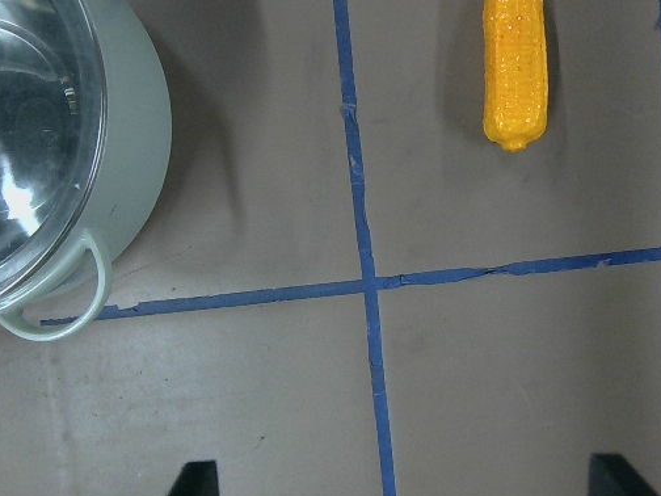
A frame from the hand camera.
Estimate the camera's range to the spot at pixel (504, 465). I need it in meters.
approx. 0.463m
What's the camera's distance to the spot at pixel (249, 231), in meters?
approx. 0.452m
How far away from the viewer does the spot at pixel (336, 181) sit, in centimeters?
approx. 44.7cm
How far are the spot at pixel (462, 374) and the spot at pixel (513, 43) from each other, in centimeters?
approx. 24.1cm
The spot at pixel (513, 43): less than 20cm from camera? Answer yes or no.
no
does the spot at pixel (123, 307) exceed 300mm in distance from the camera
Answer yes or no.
yes
